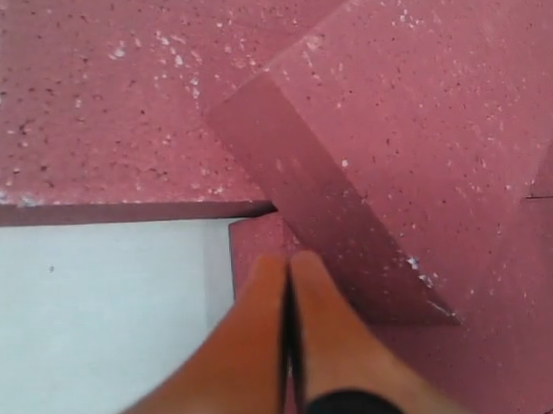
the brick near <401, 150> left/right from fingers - Right: 4 centimeters
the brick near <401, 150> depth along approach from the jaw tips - 8 centimeters
